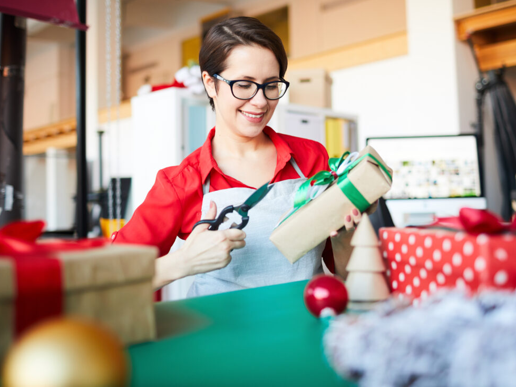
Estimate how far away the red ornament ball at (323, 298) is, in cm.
64.6
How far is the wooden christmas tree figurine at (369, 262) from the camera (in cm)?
68.8
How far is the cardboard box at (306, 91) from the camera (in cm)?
309.0
